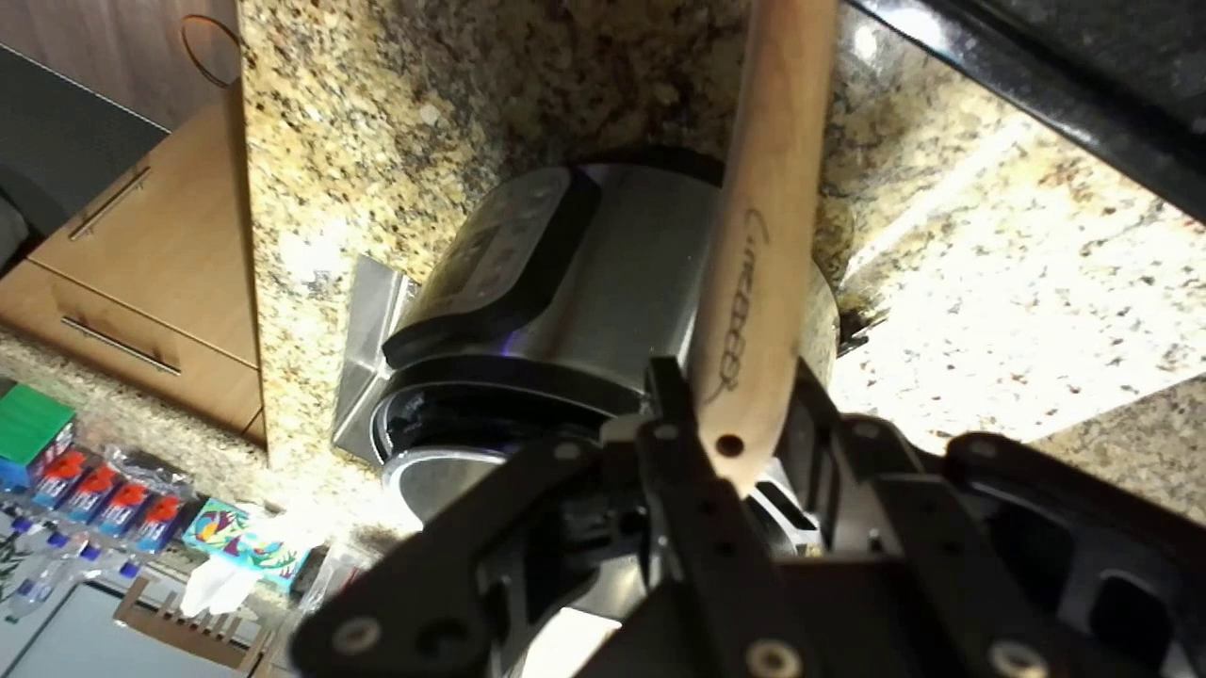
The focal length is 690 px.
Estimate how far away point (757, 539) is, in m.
0.092
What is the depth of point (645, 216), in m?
0.343
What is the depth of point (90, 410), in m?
1.216
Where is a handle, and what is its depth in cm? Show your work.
Pixel: (742, 354)
Edges: (715, 234), (811, 251)
Span in the image = √((811 - 715)² + (251 - 234)²) = 97 px
Physical span ≈ 2.1 cm
Distance from the camera = focal length × physical span / span in the image = 690 × 2.1 / 97 = 14.9 cm
